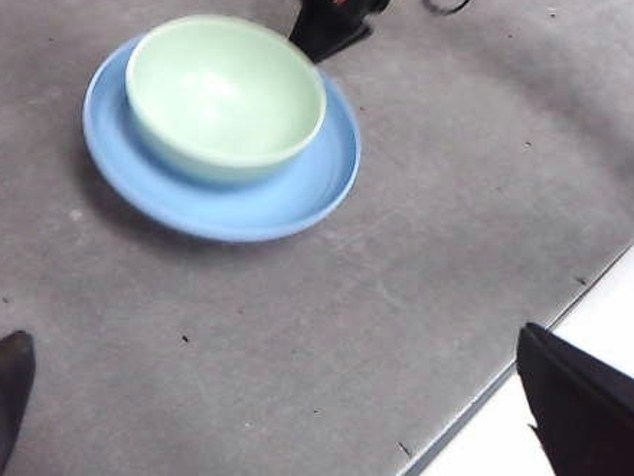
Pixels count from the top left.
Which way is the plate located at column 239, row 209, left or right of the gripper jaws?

Hmm, left.

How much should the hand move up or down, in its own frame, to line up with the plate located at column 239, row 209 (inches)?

It's 4.5 in down in the gripper's frame.

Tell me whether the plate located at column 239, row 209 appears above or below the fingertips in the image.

In the image, the plate located at column 239, row 209 is above the fingertips.

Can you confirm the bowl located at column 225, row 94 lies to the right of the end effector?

Nope

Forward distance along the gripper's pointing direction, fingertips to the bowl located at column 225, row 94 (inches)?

The bowl located at column 225, row 94 is 16.6 in ahead.

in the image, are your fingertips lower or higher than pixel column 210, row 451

The fingertips are higher in the image.

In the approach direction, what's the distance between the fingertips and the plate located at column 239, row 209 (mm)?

347 mm or so.

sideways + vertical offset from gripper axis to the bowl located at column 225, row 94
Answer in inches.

Move 1.8 in left and 1.7 in down.

